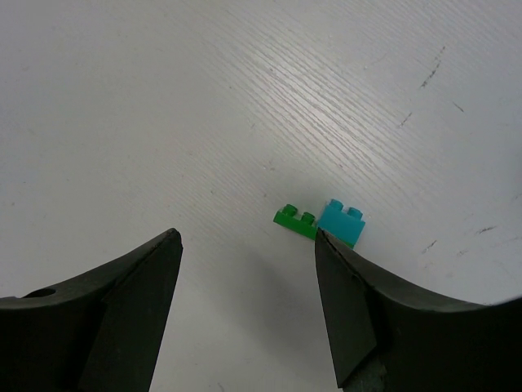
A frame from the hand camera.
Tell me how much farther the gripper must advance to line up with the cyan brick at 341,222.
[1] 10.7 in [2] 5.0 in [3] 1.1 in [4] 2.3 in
[4]
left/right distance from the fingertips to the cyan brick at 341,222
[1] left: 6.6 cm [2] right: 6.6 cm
[2]
